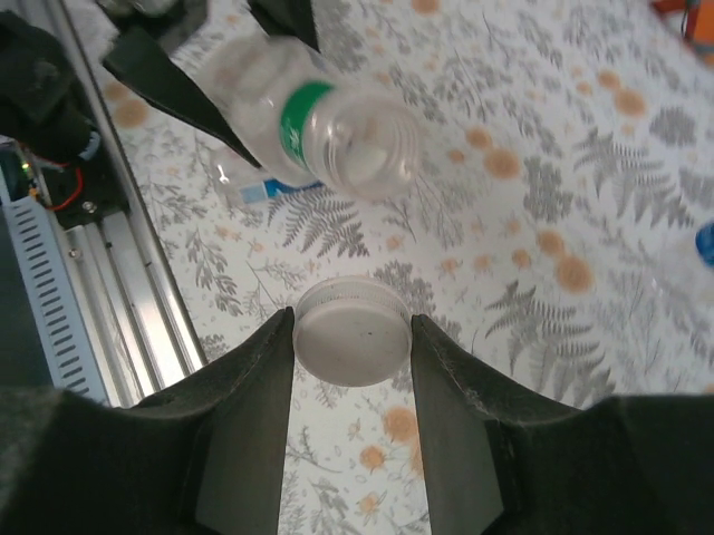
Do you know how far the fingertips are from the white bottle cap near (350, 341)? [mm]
8 mm

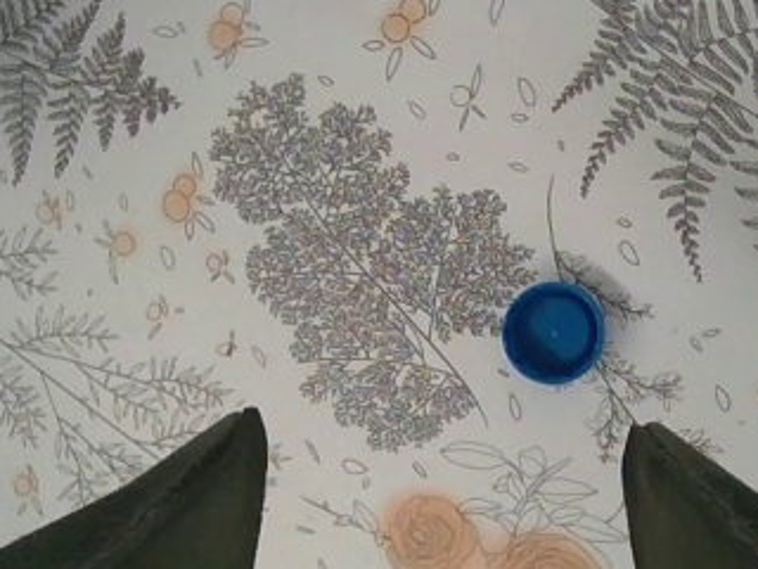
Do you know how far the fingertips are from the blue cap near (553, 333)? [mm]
142 mm

